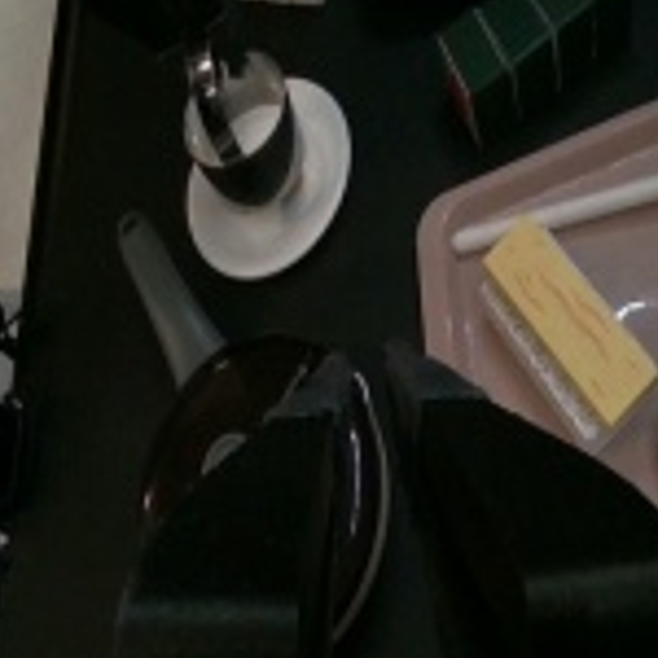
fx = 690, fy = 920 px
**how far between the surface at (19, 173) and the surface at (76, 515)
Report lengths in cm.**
It comes to 103.7 centimetres.

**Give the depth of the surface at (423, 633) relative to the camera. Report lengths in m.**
Close to 0.279 metres.

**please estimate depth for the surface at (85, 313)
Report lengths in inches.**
15.5 inches, roughly.

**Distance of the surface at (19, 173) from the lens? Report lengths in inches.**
The camera is 49.2 inches from the surface at (19, 173).

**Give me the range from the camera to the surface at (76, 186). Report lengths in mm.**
430 millimetres or so.

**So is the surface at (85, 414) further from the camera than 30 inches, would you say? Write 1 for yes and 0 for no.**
0

